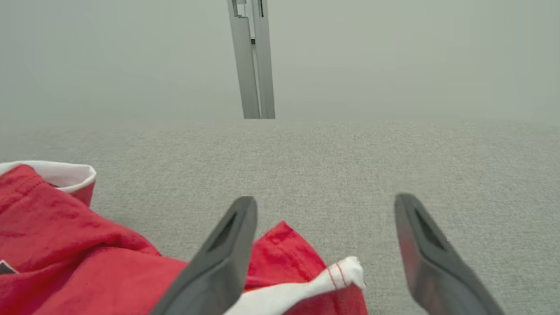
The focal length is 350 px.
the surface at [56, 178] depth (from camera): 0.259 m
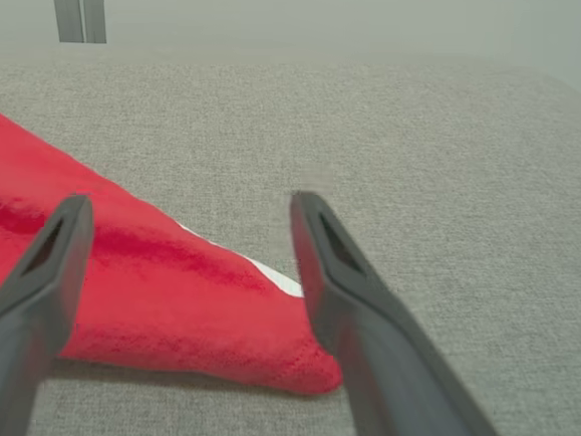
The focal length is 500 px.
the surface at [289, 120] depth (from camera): 0.347 m
